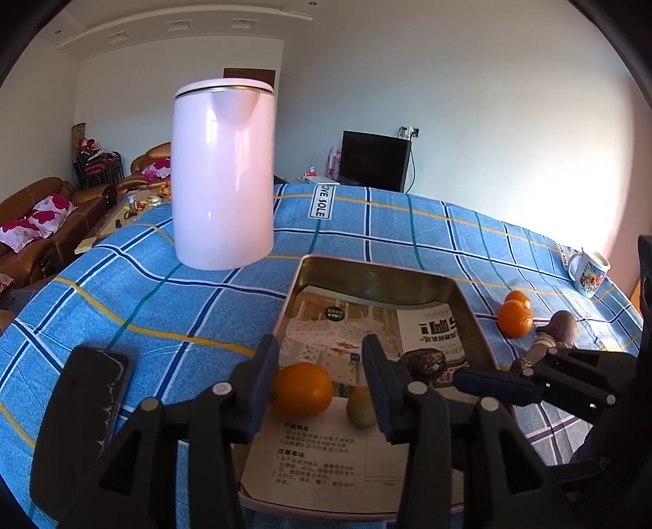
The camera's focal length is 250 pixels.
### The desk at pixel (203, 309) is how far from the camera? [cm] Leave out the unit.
21.0

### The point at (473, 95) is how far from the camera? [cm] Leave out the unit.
97.7

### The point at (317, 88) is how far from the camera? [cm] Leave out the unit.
241.1

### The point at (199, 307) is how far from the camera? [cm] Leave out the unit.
21.2

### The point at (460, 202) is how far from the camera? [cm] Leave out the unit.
133.7

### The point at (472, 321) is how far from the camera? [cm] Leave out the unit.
17.1

